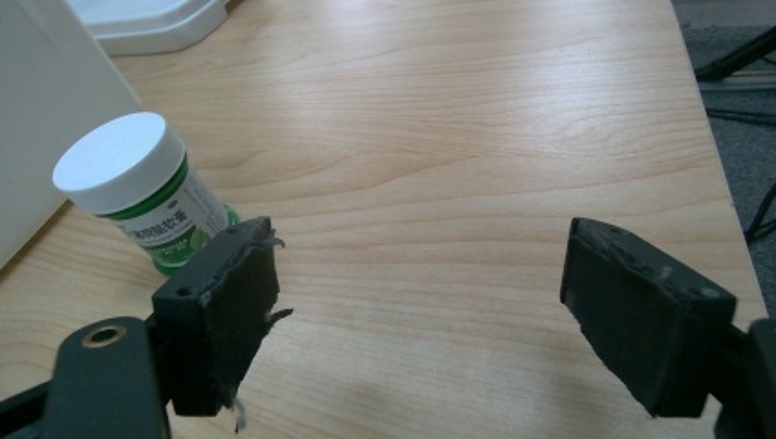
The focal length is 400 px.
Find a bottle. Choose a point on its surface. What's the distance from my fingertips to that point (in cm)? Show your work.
Where the fingertips would meet: at (418, 242), depth ≈ 11.2 cm
Bottle: at (125, 176), depth ≈ 12.4 cm
Forward = object depth - fingertip depth = 12.4 - 11.2 = 1.2 cm
Right of the fingertips ≈ -9.1 cm
Down from the fingertips ≈ -2.0 cm
Total distance = √(forward² + right² + down²) = √(1.2² + (-9.1)² + (-2.0)²) = 9.4 cm
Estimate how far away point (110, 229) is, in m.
0.19
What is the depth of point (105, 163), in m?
0.13
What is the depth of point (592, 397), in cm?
10.4
